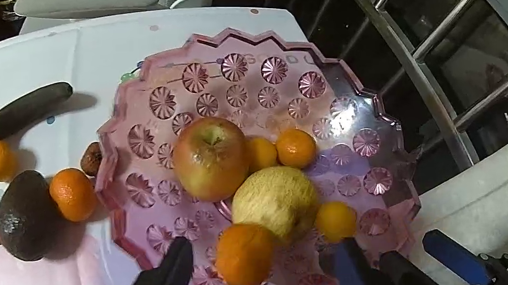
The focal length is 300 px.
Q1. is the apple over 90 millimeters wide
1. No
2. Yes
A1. 1.

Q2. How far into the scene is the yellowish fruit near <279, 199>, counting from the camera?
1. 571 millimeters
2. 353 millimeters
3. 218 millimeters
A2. 3.

